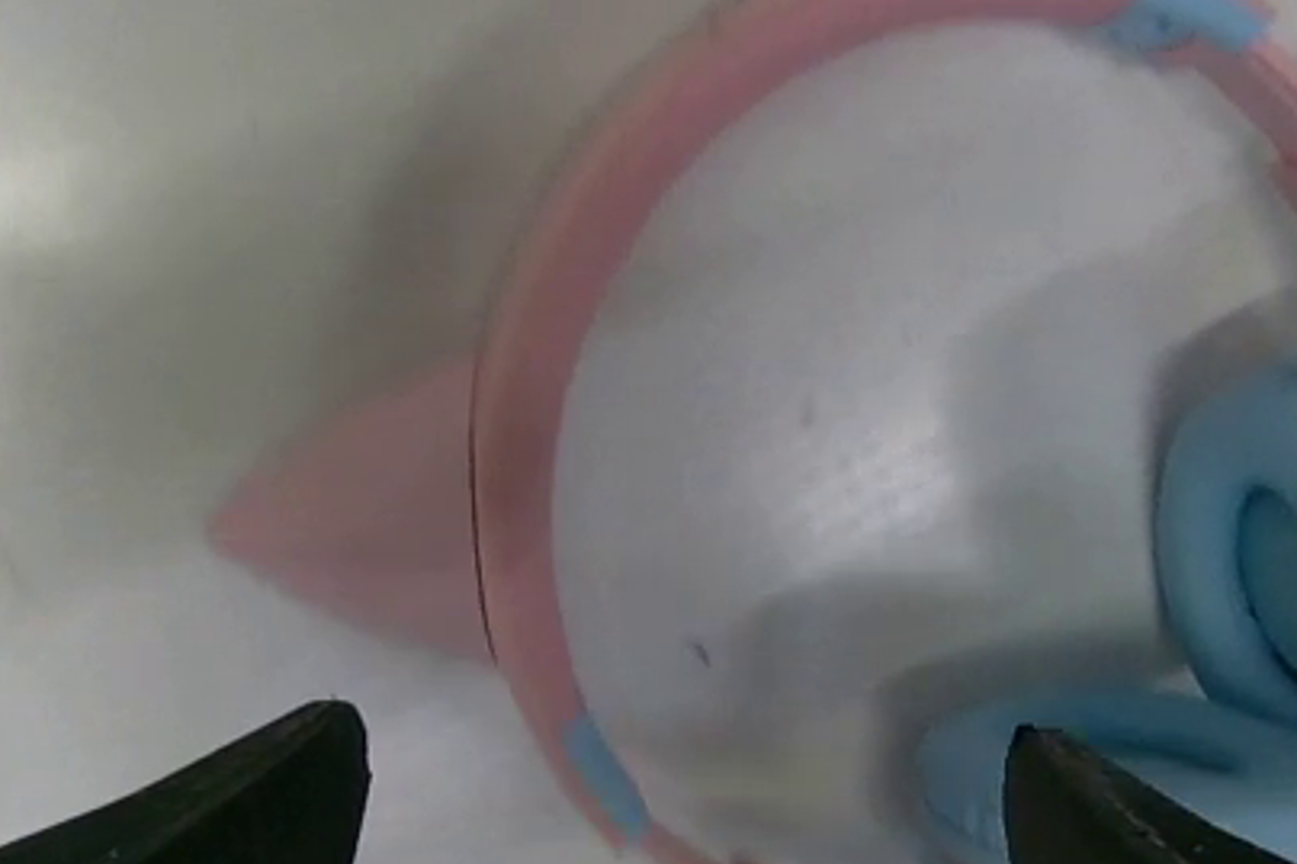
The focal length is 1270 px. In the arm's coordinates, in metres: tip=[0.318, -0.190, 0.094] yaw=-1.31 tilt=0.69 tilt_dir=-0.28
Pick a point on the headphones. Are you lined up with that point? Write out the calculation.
Headphones: at (505, 399)
Going straight down, the gripper lands at: (526, 580)
Error right in the image ≈ -0.001 m
Error up in the image ≈ 0.029 m
Image right, in the arm's axes = (cos(yaw), sin(yaw)) = (cos(-1.31), sin(-1.31)) = (0.258, -0.966)
Image up, in the arm's axes = (-sin(yaw), cos(yaw)) = (0.966, 0.258)
Move = error right · image right + error up · image up = -0.001 · (0.258, -0.966) + 0.029 · (0.966, 0.258) = (0.028, 0.008) m
Target = tip + move = (0.318, -0.190) + (0.028, 0.008) = (0.346, -0.182) m
Length of the move = √(0.028² + 0.008²) = 0.029 m
Lined up (within 0.02 m)? 0.029 ≥ 0.02, so no
